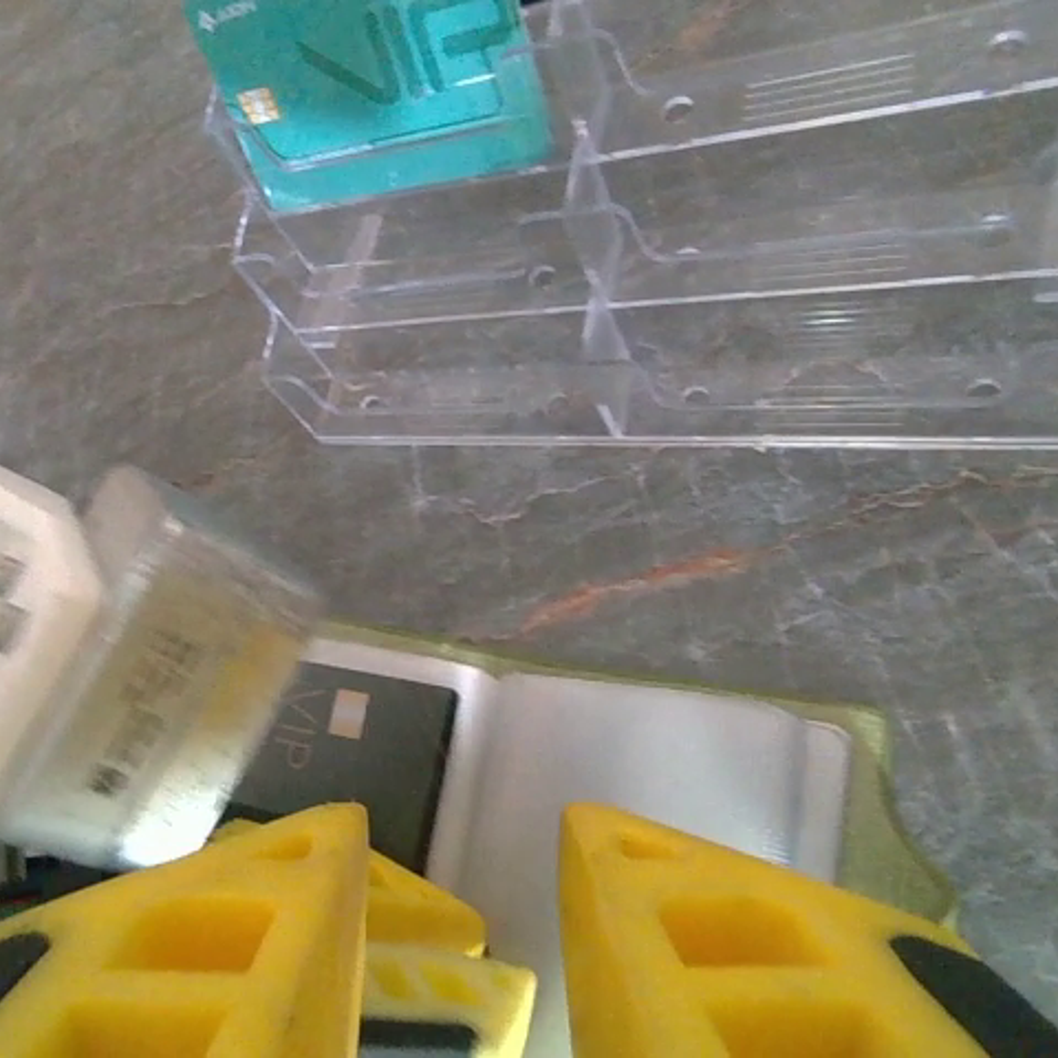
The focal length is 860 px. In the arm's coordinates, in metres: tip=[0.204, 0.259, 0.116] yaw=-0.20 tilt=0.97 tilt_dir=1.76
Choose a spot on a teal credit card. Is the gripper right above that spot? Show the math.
Teal credit card: at (378, 89)
Going straight down, the gripper lands at: (712, 870)
Gap right in the image ≈ -0.040 m
Gap up in the image ≈ 0.171 m
Image right, in the arm's axes = (cos(yaw), sin(yaw)) = (cos(-0.20), sin(-0.20)) = (0.980, -0.199)
Image up, in the arm's axes = (-sin(yaw), cos(yaw)) = (0.199, 0.980)
Move = gap right * image right + gap up * image up = -0.040 * (0.980, -0.199) + 0.171 * (0.199, 0.980) = (-0.005, 0.176) m
New position = tip + move = (0.204, 0.259) + (-0.005, 0.176) = (0.199, 0.435) m
Distance to move = sqrt((-0.005)^2 + 0.176^2) = 0.176 m
Lined up (within 0.02 m)? 0.176 >= 0.02, so no
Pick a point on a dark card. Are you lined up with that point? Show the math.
Dark card: at (378, 739)
Going straight down, the gripper lands at: (712, 870)
Gap right in the image ≈ -0.070 m
Gap up in the image ≈ 0.030 m
Image right, in the arm's axes = (cos(yaw), sin(yaw)) = (cos(-0.20), sin(-0.20)) = (0.980, -0.199)
Image up, in the arm's axes = (-sin(yaw), cos(yaw)) = (0.199, 0.980)
Move = gap right * image right + gap up * image up = -0.070 * (0.980, -0.199) + 0.030 * (0.199, 0.980) = (-0.063, 0.043) m
New position = tip + move = (0.204, 0.259) + (-0.063, 0.043) = (0.141, 0.302) m
Distance to move = sqrt((-0.063)^2 + 0.043^2) = 0.076 m
Lined up (within 0.02 m)? 0.076 >= 0.02, so no
